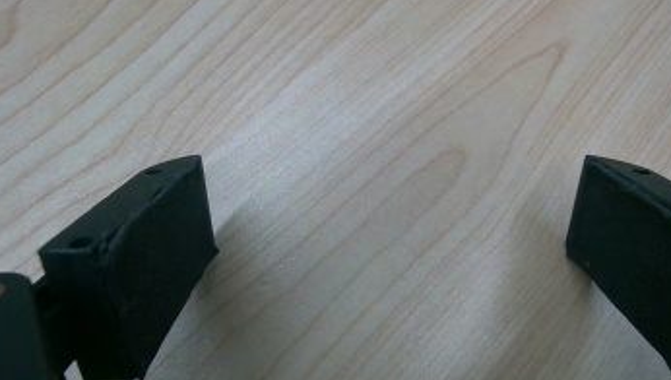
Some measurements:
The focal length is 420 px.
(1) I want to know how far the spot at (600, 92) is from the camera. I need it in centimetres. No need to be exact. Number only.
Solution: 11
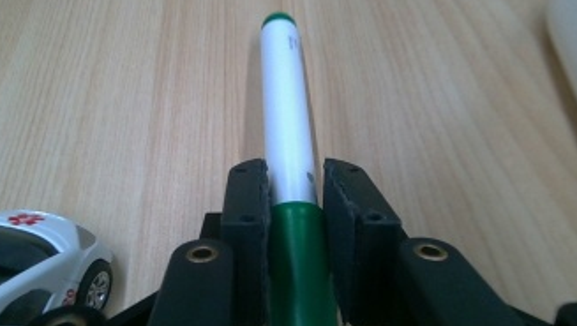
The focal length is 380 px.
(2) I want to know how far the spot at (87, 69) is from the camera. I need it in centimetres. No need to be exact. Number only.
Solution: 15
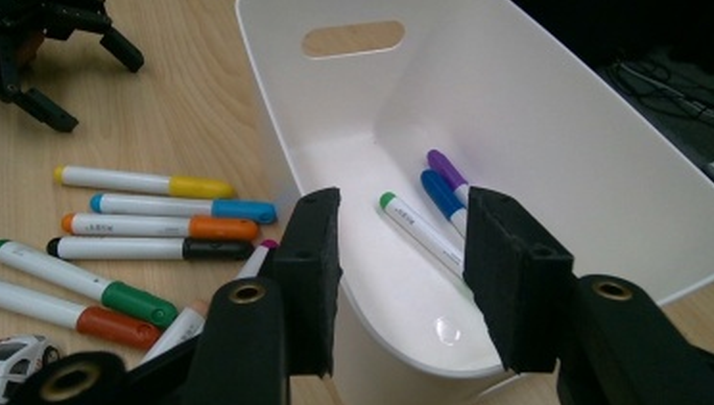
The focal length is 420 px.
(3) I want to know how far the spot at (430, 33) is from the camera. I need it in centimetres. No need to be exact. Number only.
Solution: 33
